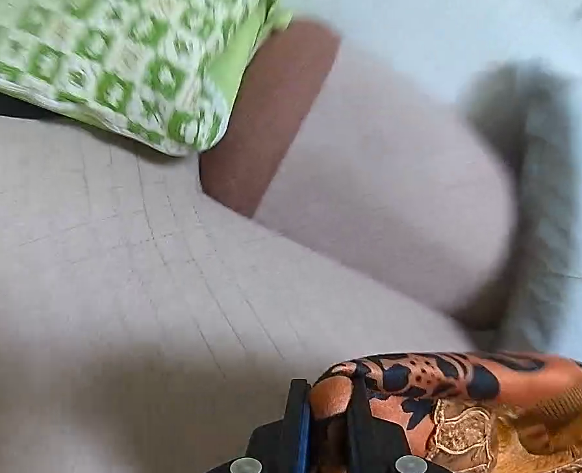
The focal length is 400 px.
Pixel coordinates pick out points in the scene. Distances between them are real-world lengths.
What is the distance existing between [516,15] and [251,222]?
0.568 m

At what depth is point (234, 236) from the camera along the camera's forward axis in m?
0.446

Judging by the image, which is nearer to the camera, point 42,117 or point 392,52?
point 42,117

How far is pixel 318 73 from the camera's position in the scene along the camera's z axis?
0.478 m

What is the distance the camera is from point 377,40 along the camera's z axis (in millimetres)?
622

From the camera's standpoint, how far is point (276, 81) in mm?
469

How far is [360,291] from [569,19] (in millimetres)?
616

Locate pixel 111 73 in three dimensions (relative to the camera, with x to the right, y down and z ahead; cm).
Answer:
(-17.6, -16.2, 34.2)

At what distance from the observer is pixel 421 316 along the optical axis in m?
0.534

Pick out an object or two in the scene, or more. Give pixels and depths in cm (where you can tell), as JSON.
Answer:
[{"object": "brown band", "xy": [269, 115]}, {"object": "green-and-white patterned pillow", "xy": [93, 43], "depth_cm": 33.0}, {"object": "pale quilted sofa seat", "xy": [28, 265], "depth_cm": 28.4}, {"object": "orange garment", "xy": [483, 414]}]

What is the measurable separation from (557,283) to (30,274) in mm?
654

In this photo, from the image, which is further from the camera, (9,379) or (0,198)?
(0,198)

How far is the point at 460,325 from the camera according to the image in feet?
1.873

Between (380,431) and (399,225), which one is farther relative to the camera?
(399,225)

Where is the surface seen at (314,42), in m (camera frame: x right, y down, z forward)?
(0.026, -0.264, 0.501)

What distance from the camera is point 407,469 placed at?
7.1 centimetres

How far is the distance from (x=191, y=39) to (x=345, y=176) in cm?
24.0

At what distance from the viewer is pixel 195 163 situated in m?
0.482
